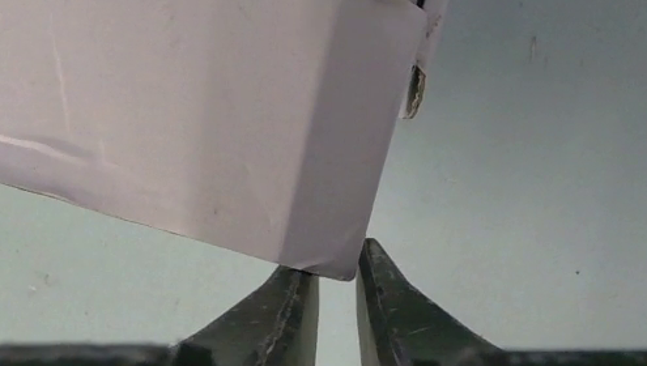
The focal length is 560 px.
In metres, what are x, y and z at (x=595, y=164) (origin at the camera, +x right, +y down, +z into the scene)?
(0.099, -0.007, 0.200)

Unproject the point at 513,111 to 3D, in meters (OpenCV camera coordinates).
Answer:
(0.070, -0.026, 0.206)

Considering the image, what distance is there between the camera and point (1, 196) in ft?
0.746

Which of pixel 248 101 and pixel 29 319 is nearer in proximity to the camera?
pixel 248 101

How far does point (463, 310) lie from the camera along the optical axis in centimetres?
20.1

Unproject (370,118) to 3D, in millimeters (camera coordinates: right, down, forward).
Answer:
(10, -13, 112)

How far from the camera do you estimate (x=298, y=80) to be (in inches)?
4.46

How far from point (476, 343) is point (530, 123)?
0.141m

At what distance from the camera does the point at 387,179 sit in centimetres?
20.9

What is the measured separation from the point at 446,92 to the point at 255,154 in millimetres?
116

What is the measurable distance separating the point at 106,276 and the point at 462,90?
0.153 metres

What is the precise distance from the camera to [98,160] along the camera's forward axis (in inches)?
4.65

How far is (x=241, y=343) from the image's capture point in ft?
0.266

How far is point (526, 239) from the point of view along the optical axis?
0.658 ft

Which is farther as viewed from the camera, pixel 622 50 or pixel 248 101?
pixel 622 50

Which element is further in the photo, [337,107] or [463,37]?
[463,37]

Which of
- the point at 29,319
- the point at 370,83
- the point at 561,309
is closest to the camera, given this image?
the point at 370,83

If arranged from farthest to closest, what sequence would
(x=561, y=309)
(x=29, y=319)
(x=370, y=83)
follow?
1. (x=29, y=319)
2. (x=561, y=309)
3. (x=370, y=83)

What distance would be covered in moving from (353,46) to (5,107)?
0.246ft

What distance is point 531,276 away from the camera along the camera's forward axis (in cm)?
19.9

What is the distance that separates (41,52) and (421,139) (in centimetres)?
13.2

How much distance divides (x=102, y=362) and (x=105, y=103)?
0.094 m

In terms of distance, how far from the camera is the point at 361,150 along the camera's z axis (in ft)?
0.370
